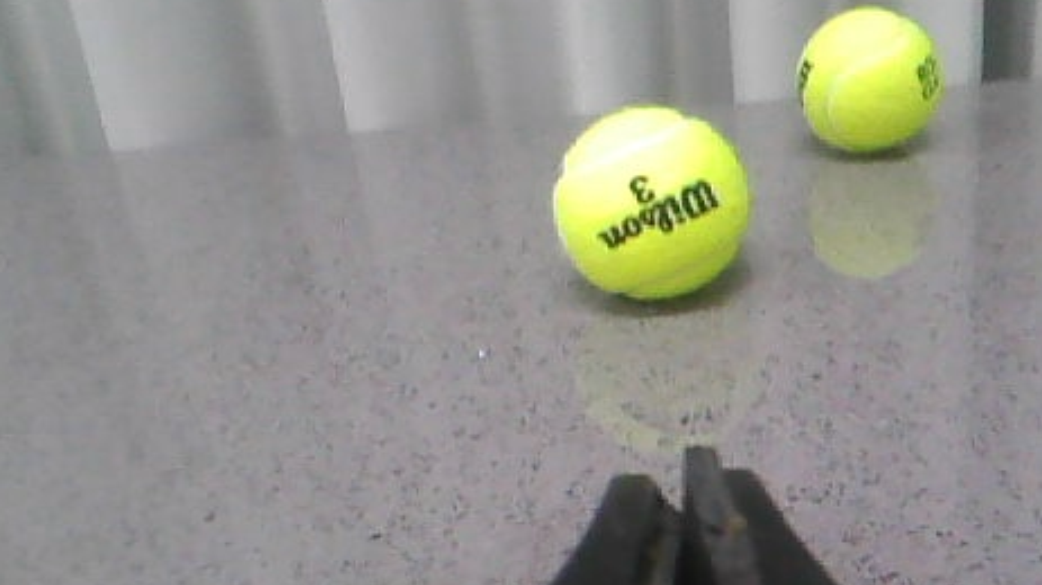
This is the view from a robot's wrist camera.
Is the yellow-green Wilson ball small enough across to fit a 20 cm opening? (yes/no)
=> yes
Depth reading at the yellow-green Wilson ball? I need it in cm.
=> 36.1 cm
